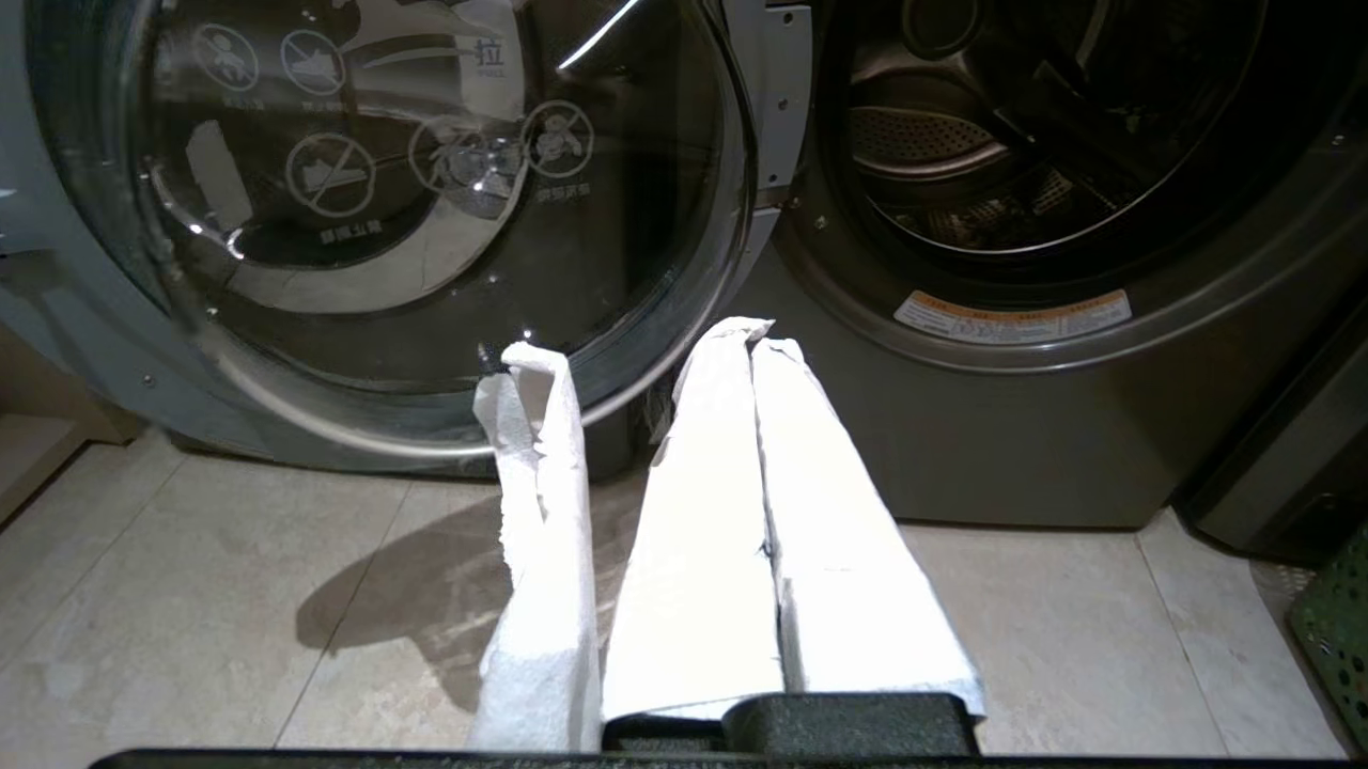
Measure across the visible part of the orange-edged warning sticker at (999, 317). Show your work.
Physical size: about 24.4 cm
Opposite edges: (895, 318), (1131, 316)
Size in the image = sqrt((1131 - 895)^2 + (318 - 316)^2) = 236 px
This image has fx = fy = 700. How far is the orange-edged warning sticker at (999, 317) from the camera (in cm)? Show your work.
Distance from the camera = focal length * physical size / size in the image = 700 * 24.4 / 236 = 72.4 cm
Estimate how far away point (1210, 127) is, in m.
0.688
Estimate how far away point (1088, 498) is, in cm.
88.3
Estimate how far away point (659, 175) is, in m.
0.531
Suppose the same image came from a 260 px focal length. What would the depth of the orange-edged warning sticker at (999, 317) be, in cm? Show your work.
Distance from the camera = focal length * physical size / size in the image = 260 * 24.4 / 236 = 26.9 cm
